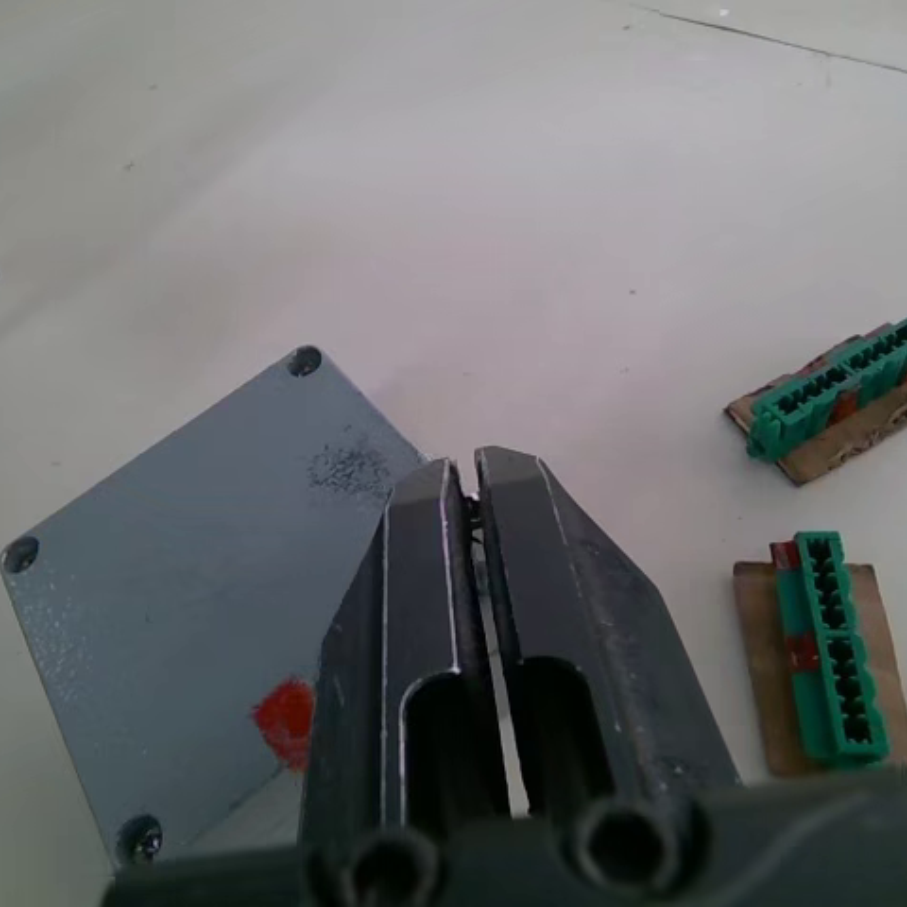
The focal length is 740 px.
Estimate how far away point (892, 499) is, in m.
0.167
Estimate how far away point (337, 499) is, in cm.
13.5
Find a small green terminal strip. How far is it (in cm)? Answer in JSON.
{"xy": [843, 735], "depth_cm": 12.5}
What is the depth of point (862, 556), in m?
0.160
